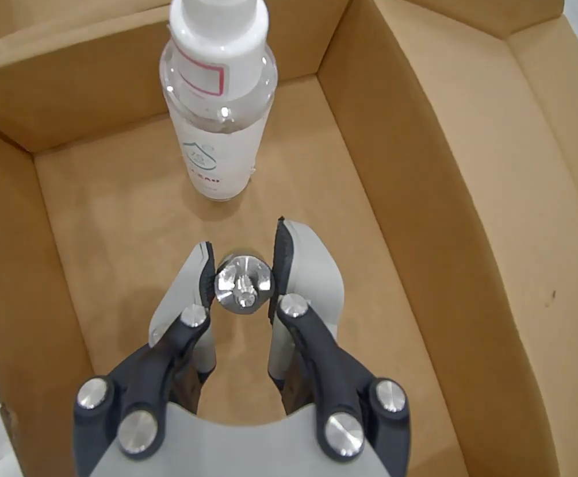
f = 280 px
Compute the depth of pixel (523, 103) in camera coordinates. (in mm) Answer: 231 millimeters
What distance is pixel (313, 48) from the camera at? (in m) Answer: 0.177 meters
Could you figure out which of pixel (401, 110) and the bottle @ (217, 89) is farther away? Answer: pixel (401, 110)
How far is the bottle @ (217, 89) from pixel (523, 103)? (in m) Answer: 0.268 meters
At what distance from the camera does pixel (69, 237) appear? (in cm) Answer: 15.1 centimeters
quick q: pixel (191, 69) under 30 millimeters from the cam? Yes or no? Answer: no
